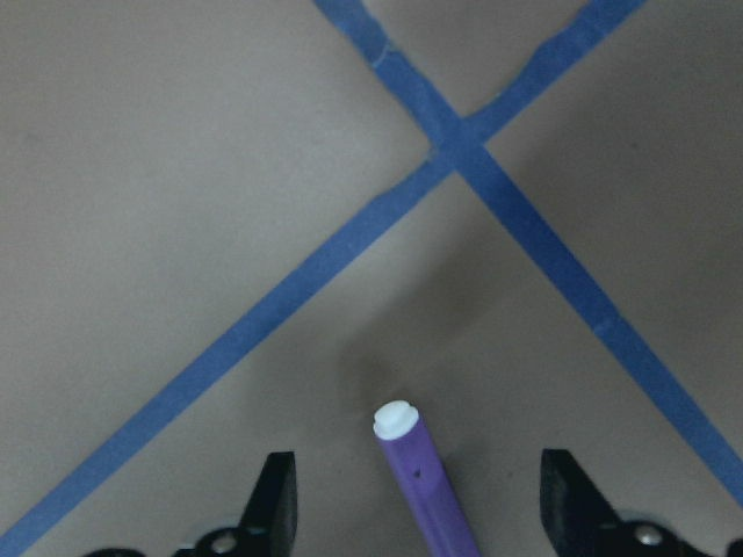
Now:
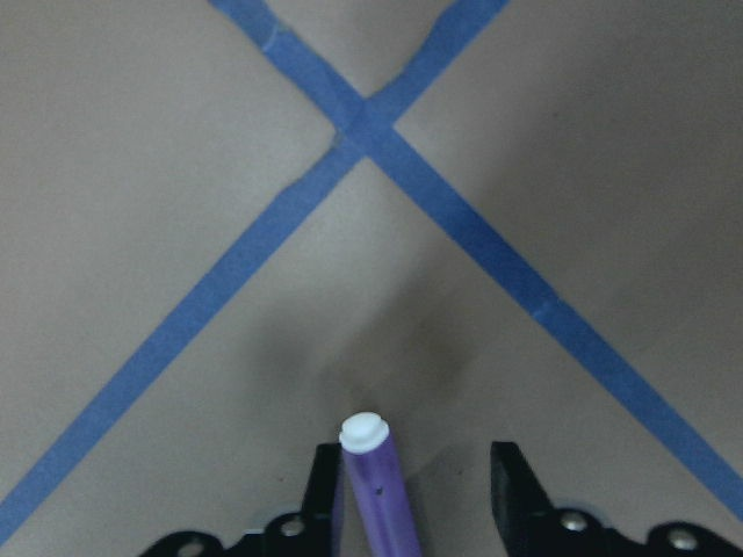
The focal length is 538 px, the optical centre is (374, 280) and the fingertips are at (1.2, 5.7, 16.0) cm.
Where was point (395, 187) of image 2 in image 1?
[479, 201]
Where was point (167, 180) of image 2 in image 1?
[266, 180]
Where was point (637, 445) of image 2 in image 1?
[678, 458]
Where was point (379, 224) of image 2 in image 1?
[459, 234]
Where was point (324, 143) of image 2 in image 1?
[419, 156]
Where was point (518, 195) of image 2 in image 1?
[593, 218]
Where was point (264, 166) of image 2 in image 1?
[360, 174]
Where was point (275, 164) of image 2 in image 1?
[371, 172]
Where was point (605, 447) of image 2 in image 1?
[648, 459]
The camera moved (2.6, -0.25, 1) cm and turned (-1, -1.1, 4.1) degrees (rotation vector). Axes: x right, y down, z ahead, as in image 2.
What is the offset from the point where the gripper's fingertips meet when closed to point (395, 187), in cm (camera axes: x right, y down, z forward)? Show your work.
Match in image 1: (479, 201)
Lens distortion: small
Corrected for the turn = (479, 201) rotated by (1, 1.1, -4.1) degrees = (484, 183)
Shift in x = 484 - 395 = 89 px
Pixels from centre = 484 - 374 = 110 px
Depth = (focal length * move right - pixels from centre * move ahead) / shift = (538 * 2.6 - 110 * 1) / 89 = (1398.8 - 110) / 89 = 1288.8 / 89 = 14.5 cm
Right of the camera = (x - centre x) * depth / focal length = (395 - 374) * 14.5 / 538 = 0.6 cm
Down from the camera = (y - centre y) * depth / focal length = (187 - 280) * 14.5 / 538 = -2.5 cm
From the fingertips = (right, down, depth) - fingertips = (0.6, -2.5, 14.5) - (1.2, 5.7, 16.0) = (-0.6, -8.2, -1.5) cm
Between the fingers? no
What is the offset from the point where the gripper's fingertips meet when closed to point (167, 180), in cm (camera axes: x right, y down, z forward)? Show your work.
Match in image 1: (266, 180)
Lens distortion: small
Corrected for the turn = (266, 180) rotated by (1, 1.1, -4.1) degrees = (269, 178)
Shift in x = 269 - 167 = 102 px
Pixels from centre = 269 - 374 = -105 px
Depth = (focal length * move right - pixels from centre * move ahead) / shift = (538 * 2.6 - (-105) * 1) / 102 = (1398.8 - (-105)) / 102 = 1503.8 / 102 = 14.7 cm
Right of the camera = (x - centre x) * depth / focal length = (167 - 374) * 14.7 / 538 = -5.7 cm
Down from the camera = (y - centre y) * depth / focal length = (180 - 280) * 14.7 / 538 = -2.7 cm
From the fingertips = (right, down, depth) - fingertips = (-5.7, -2.7, 14.7) - (1.2, 5.7, 16.0) = (-6.9, -8.4, -1.3) cm
Between the fingers? no
